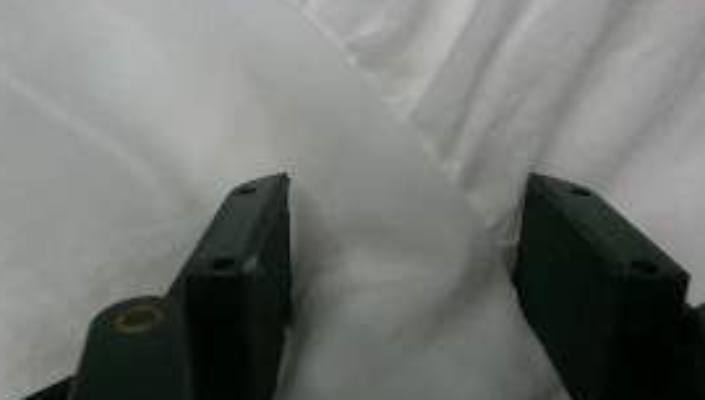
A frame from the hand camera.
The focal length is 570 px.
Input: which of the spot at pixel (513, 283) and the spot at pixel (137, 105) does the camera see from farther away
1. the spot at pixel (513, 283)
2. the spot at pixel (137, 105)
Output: 2
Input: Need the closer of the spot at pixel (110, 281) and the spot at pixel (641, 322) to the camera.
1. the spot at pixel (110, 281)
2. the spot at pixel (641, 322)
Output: 2
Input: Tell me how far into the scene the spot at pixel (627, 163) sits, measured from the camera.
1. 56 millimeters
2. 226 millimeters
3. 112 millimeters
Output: 3
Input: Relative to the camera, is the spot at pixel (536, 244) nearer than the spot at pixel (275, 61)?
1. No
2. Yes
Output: 2
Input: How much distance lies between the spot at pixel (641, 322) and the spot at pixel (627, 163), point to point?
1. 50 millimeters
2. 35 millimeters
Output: 1
